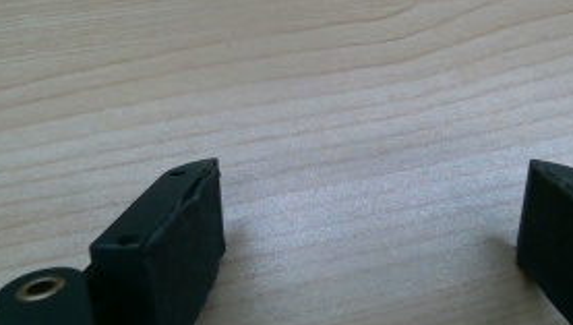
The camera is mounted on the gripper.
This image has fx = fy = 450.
Distance of the spot at column 485, row 137 from the lens?
1: 5.8 centimetres
2: 2.8 centimetres
3: 11.7 centimetres
Answer: 3
Distance of the spot at column 276, row 19 from the lens?
1: 23.2 centimetres
2: 14.5 centimetres
3: 9.1 centimetres
Answer: 2
Distance of the spot at column 23, row 30 from the lens?
1: 7.5 centimetres
2: 30.3 centimetres
3: 15.1 centimetres
4: 60.9 centimetres
Answer: 3
Distance of the spot at column 40, row 129 from the lens?
1: 13.1 centimetres
2: 6.8 centimetres
Answer: 1
Distance of the spot at column 135, row 166 from the lens?
1: 27.0 centimetres
2: 12.3 centimetres
Answer: 2
Distance of the spot at column 342, row 102 from the lens?
1: 12.8 centimetres
2: 56.0 centimetres
3: 34.2 centimetres
4: 20.9 centimetres
Answer: 1
